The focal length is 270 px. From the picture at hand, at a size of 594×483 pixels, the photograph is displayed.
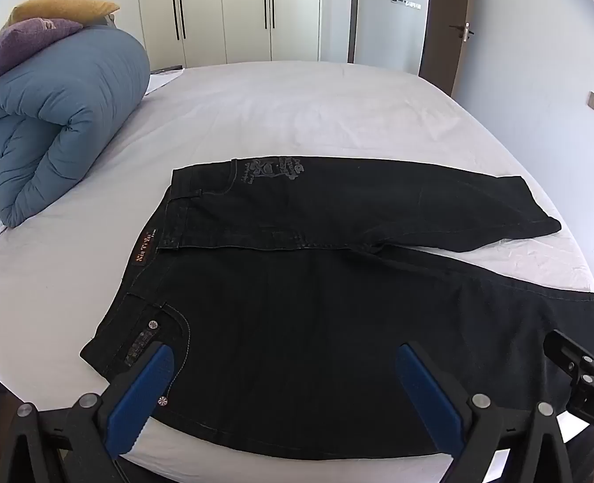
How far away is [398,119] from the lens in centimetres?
66.3

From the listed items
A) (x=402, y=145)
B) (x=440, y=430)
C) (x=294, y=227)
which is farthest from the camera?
(x=402, y=145)

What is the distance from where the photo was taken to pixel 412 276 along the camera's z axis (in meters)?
0.315

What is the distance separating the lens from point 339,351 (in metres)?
0.249

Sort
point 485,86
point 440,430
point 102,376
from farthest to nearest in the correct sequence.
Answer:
point 485,86
point 102,376
point 440,430

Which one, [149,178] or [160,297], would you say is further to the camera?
[149,178]

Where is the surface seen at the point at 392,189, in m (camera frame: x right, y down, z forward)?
(0.162, -0.090, 0.433)

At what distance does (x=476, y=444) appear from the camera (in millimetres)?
45

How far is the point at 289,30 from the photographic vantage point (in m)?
2.343

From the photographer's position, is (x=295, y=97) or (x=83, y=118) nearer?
(x=83, y=118)

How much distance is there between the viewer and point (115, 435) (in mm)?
52

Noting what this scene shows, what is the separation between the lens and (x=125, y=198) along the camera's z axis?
16.99 inches

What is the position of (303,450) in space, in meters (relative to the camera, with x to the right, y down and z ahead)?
(0.009, 0.179, 0.183)

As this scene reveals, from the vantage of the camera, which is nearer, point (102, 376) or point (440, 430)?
point (440, 430)

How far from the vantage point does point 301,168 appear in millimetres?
456

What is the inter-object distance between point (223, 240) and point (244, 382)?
186 mm

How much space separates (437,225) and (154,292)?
406mm

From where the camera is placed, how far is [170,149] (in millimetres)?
548

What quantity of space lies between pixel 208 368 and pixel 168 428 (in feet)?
0.247

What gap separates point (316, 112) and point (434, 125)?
0.340 metres

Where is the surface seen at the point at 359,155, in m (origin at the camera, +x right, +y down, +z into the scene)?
(0.124, -0.171, 0.511)

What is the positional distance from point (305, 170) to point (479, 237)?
0.312m

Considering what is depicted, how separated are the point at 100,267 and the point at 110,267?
0.069ft
